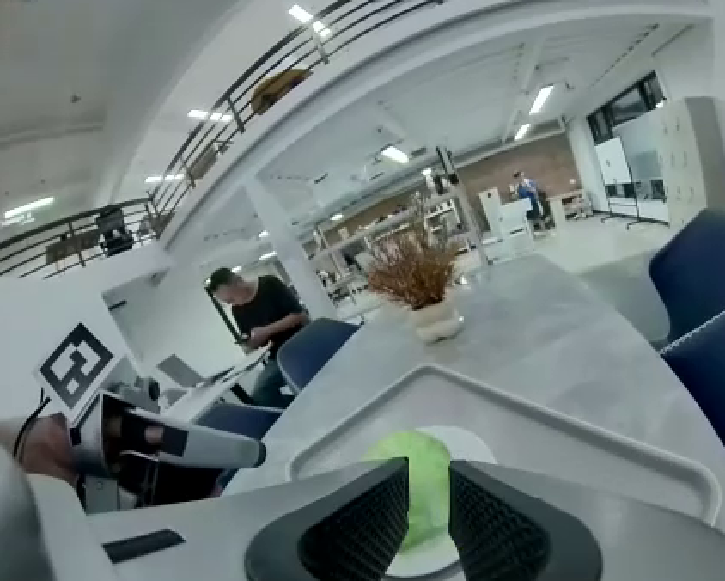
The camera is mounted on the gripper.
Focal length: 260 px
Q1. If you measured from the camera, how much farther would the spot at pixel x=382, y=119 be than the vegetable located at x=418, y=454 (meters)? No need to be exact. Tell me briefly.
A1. 3.0 m, approximately.

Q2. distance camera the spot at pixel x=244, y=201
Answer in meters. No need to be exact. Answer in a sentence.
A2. It's 3.9 m away.

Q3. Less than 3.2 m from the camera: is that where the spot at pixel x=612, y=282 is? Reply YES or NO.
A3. YES

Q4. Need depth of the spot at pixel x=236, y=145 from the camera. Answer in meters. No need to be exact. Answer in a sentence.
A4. It's 2.9 m away.

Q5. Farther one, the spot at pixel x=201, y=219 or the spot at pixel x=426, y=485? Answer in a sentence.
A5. I'd go with the spot at pixel x=201, y=219.

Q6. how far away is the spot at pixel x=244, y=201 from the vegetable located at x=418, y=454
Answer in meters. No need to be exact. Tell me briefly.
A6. Estimated: 4.4 m.

